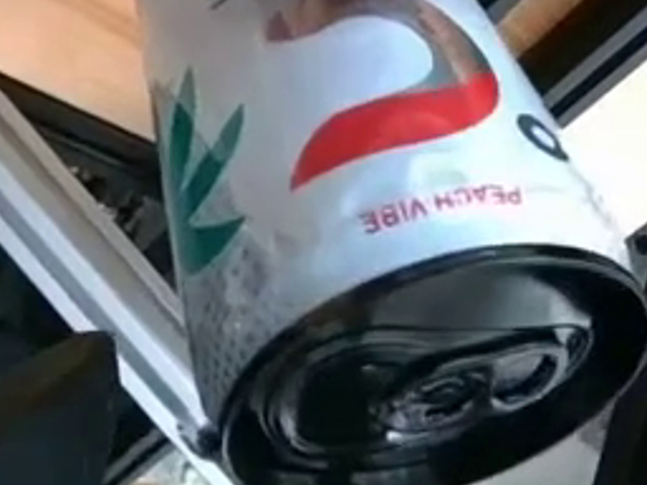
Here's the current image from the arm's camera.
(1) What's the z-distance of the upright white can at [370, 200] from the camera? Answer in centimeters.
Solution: It's 8.8 centimeters away.
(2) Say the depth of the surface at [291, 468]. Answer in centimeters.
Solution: That's 10.3 centimeters.
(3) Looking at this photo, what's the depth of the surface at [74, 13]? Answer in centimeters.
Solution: The camera is 22.5 centimeters from the surface at [74, 13].
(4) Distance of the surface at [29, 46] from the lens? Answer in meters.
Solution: Somewhere near 0.229 meters.
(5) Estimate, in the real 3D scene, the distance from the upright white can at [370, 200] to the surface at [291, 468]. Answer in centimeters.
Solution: About 3.7 centimeters apart.
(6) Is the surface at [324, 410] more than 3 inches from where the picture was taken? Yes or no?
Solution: yes
